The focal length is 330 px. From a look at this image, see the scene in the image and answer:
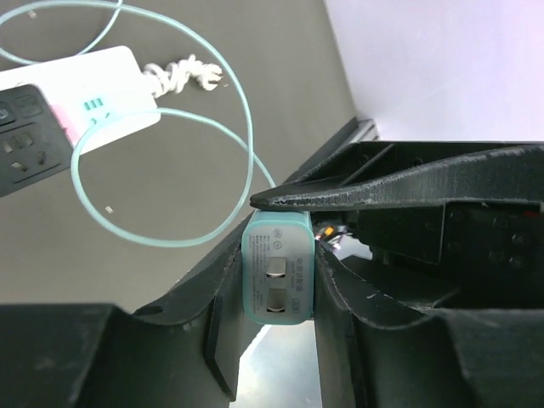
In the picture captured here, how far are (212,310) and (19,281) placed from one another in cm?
29.2

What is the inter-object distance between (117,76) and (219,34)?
186 mm

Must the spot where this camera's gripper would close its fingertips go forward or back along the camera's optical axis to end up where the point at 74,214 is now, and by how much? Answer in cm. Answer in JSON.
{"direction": "forward", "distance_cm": 16.7}

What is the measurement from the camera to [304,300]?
126mm

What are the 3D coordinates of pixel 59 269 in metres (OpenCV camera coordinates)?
(-0.203, 0.061, 0.307)

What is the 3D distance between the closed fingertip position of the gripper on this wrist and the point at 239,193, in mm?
333

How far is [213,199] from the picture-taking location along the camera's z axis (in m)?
0.443

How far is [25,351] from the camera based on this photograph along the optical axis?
3.2 centimetres

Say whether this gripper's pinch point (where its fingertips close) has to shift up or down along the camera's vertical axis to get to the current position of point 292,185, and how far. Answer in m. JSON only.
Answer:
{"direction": "up", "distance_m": 0.027}

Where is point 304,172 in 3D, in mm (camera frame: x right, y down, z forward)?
(51, -58, 595)

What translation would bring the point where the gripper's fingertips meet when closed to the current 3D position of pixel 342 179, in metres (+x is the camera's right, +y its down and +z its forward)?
(0.030, -0.031, 0.005)

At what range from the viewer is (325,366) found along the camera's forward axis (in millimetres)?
103

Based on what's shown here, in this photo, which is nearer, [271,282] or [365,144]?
[271,282]

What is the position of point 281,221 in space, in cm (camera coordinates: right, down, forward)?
(0.2, 0.6, 12.2)

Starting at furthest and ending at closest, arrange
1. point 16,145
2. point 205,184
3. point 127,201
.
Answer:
1. point 205,184
2. point 127,201
3. point 16,145

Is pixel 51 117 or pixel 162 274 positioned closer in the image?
pixel 51 117

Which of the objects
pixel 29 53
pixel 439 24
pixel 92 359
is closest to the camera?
pixel 92 359

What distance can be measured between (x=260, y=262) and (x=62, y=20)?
0.332 m

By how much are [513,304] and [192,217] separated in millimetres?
346

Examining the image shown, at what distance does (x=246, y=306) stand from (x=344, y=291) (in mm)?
52

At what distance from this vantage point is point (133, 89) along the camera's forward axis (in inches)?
12.96

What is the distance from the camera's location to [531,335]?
0.032 meters

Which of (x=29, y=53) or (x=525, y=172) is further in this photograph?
(x=29, y=53)

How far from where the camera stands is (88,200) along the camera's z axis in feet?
1.070

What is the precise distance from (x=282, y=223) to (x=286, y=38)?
0.521 metres

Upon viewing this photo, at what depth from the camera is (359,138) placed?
0.741 meters

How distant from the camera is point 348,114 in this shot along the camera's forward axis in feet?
2.330
